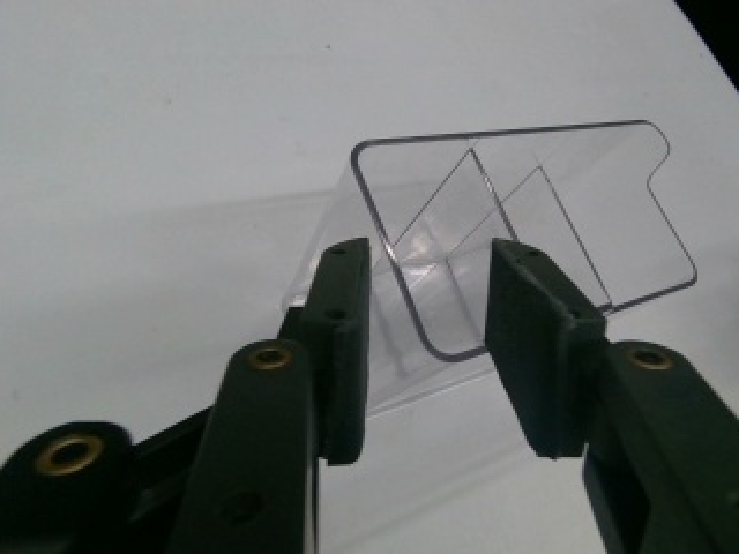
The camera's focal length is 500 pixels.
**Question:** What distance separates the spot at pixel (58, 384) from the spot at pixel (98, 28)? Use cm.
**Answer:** about 16.5 centimeters

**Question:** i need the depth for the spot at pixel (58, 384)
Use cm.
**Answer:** about 17.4 centimeters

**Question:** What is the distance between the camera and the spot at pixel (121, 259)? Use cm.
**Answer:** about 19.8 centimeters

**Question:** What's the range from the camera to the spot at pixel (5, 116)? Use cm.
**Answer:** about 20.5 centimeters

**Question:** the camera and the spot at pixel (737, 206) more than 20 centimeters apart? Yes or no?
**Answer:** yes

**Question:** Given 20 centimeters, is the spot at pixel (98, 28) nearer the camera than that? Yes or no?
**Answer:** no

